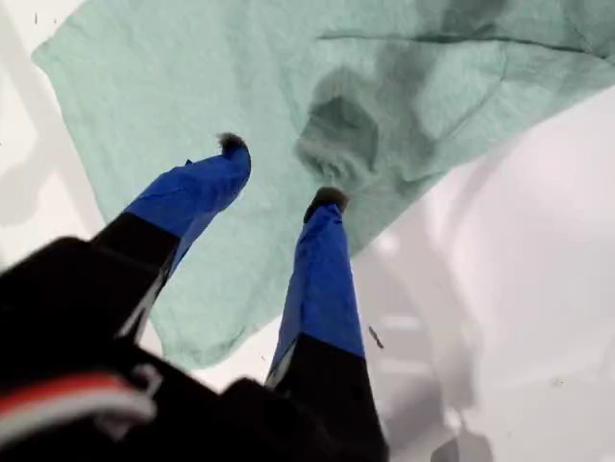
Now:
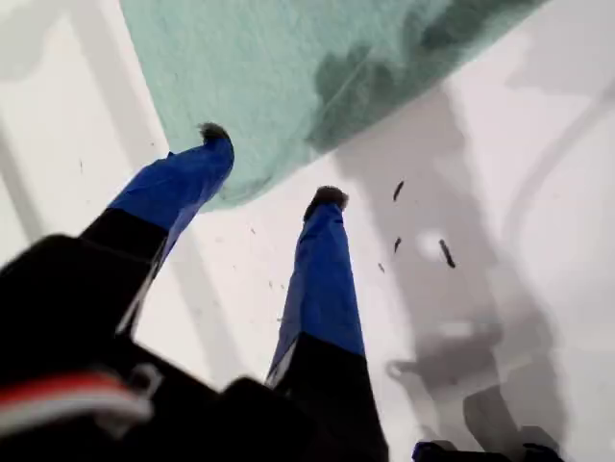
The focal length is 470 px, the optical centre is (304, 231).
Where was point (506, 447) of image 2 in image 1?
out of view
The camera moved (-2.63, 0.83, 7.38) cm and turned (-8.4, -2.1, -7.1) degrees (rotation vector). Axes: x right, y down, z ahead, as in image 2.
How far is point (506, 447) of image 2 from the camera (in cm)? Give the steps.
In image 1: out of view, so can't triangulate
Estimated depth ≈ 25.4 cm
